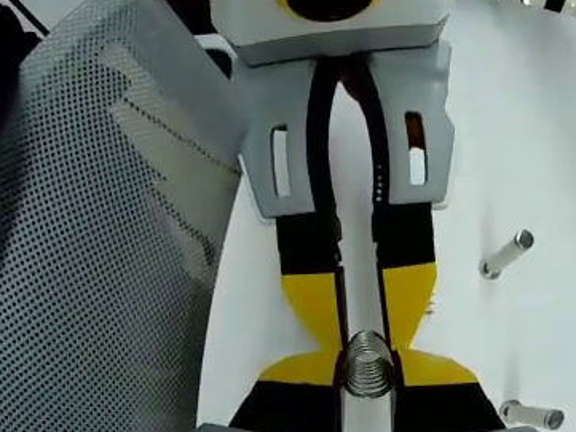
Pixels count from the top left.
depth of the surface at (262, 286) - 0.23 m.
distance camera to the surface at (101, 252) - 0.19 m.
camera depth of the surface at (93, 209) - 0.18 m.
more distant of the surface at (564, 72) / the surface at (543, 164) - The surface at (564, 72).
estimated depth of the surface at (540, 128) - 0.24 m.
